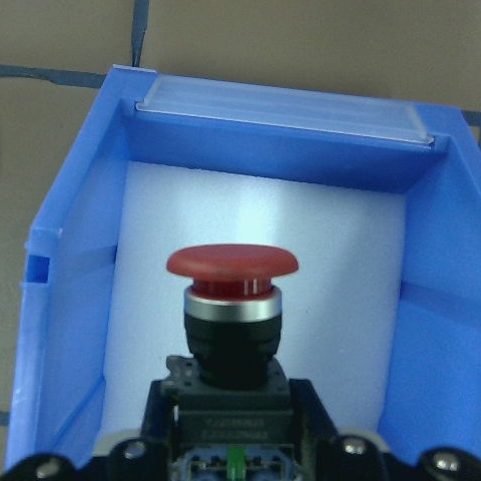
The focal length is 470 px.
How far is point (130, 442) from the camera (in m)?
0.11
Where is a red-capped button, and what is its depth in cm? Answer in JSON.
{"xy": [226, 271], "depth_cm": 14.1}
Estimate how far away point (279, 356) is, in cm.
28.5
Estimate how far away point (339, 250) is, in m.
0.28
